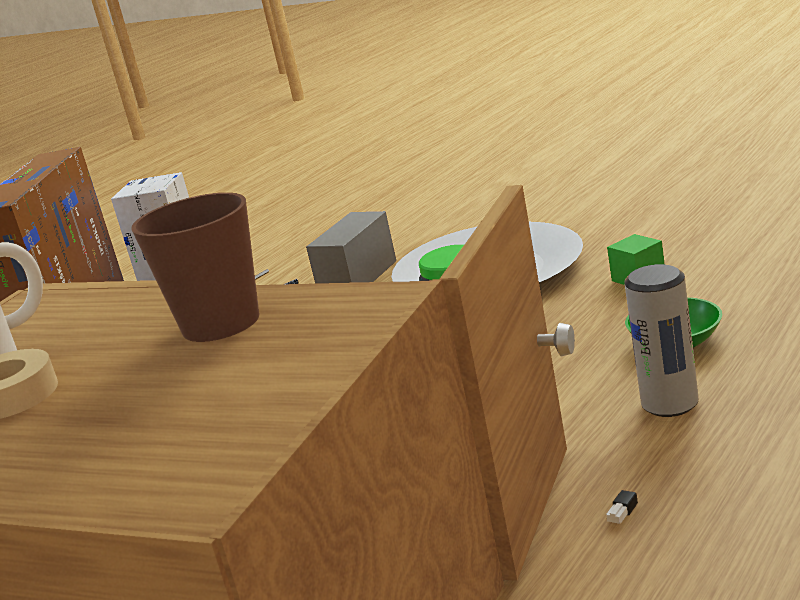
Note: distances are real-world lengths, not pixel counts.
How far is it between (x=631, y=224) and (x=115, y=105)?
195.2 centimetres

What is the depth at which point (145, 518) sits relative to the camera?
1.851 ft

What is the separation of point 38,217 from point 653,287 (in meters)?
0.62

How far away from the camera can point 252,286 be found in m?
0.76

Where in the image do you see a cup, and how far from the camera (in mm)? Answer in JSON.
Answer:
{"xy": [203, 263], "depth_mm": 726}

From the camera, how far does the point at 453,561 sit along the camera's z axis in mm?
782

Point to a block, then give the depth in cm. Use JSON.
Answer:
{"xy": [353, 249], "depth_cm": 145.4}

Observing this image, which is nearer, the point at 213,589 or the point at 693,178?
the point at 213,589

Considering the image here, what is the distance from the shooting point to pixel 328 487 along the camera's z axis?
62.6 cm

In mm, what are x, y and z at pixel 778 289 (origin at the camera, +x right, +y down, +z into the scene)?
(414, -11, 1237)

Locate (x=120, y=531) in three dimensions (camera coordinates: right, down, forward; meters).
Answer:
(-0.138, 0.114, 0.558)

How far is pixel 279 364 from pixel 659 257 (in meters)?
0.73

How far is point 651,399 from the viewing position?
1.04 m

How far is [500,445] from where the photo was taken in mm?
841

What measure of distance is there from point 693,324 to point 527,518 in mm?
385

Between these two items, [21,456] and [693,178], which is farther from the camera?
[693,178]

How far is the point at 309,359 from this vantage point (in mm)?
697

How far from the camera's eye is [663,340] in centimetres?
100.7

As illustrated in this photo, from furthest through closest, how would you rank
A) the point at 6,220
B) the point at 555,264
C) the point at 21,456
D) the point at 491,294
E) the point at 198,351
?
the point at 555,264
the point at 6,220
the point at 491,294
the point at 198,351
the point at 21,456
